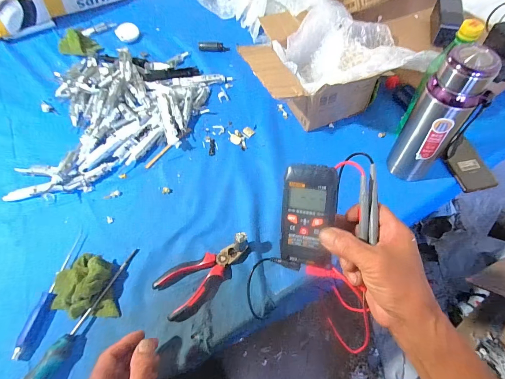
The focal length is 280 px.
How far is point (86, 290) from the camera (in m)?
0.41
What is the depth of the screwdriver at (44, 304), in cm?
44.0
